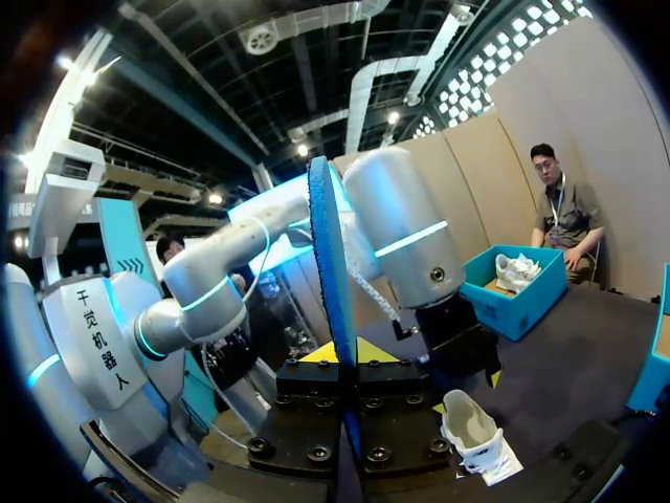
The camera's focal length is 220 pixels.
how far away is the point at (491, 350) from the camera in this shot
0.8 ft
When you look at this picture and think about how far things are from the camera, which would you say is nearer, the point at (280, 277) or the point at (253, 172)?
The point at (280, 277)
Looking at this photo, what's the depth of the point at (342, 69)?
10.3 ft
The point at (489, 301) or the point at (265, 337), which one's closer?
The point at (489, 301)
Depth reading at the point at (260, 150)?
16.0 ft
